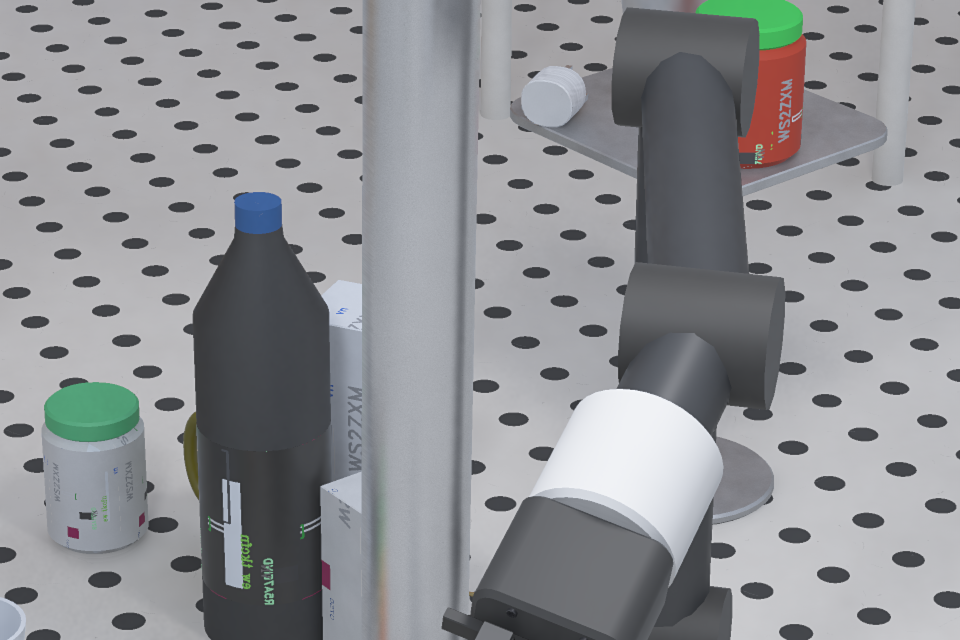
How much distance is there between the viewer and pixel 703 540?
1.802 m

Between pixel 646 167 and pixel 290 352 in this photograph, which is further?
pixel 290 352

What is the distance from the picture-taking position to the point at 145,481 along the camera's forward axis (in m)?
2.222

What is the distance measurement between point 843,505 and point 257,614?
1.516ft

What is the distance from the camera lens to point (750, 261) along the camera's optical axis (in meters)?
2.666

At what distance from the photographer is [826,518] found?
2271mm

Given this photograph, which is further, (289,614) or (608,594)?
(289,614)

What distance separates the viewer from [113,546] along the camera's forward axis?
2.212 metres

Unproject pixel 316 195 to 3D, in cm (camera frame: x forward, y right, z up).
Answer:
(278.5, -14.4, 11.0)

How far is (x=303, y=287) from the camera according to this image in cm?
201.4

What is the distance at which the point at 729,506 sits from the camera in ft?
7.445

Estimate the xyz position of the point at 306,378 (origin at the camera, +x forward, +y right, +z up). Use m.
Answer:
(2.021, -0.111, -0.037)

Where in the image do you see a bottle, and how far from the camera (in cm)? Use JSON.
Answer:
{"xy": [262, 434], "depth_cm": 202.5}

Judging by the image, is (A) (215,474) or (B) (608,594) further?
(A) (215,474)

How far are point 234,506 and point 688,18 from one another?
0.539 metres

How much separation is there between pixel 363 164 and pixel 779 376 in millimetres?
825

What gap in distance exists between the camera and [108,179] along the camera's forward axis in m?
2.814

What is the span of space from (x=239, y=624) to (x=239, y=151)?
862 millimetres
